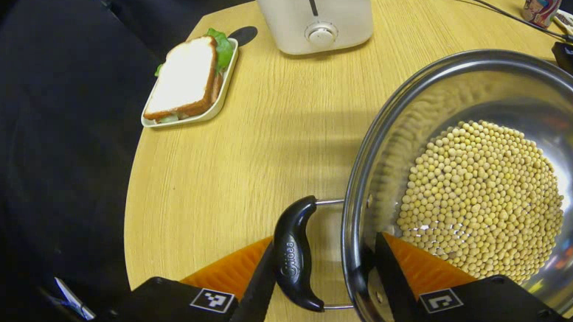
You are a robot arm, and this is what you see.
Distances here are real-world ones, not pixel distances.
* **Euclidean the spot at (526, 56)–the spot at (492, 41):** 16 centimeters
* **est. distance the spot at (417, 60) to the wood counter @ (248, 152):** 22 centimeters
* **the spot at (269, 68) to the wood counter @ (248, 152) depth separation:** 4 centimeters
* **the spot at (414, 275) distance from lens:** 8 centimeters
